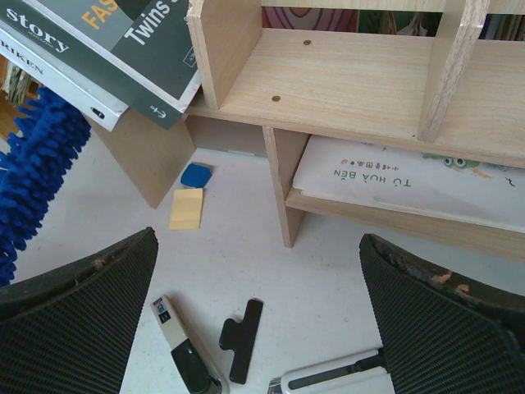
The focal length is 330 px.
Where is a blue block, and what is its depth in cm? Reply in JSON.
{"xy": [195, 176], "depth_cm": 57.6}
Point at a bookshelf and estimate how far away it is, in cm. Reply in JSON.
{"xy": [444, 94], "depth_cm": 21.0}
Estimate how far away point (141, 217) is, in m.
0.560
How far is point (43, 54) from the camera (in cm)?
25.0
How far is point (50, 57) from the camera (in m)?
0.252
